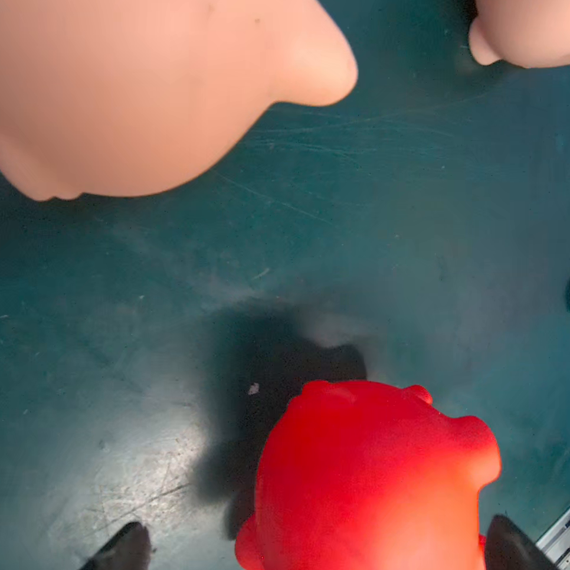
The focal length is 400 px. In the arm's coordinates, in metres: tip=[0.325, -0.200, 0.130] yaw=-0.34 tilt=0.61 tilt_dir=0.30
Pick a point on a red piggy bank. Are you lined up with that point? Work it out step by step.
Red piggy bank: pixel (362, 541)
Going straight down, the gripper lands at: (198, 368)
Gap right in the picture: about 0.036 m
Gap up in the picture: about -0.041 m
Picture right, in the arm's axes = (cos(yaw), sin(yaw)) = (cos(-0.34), sin(-0.34)) = (0.943, -0.333)
Picture up, in the arm's axes = (-sin(yaw), cos(yaw)) = (0.333, 0.943)
Move = gap right * picture right + gap up * picture up = 0.036 * (0.943, -0.333) + (-0.041) * (0.333, 0.943) = (0.020, -0.051) m
Target = tip + move = (0.325, -0.200) + (0.020, -0.051) = (0.345, -0.251) m
Distance to move = sqrt(0.020^2 + (-0.051)^2) = 0.055 m
Lined up (within 0.02 m)? 0.055 >= 0.02, so no
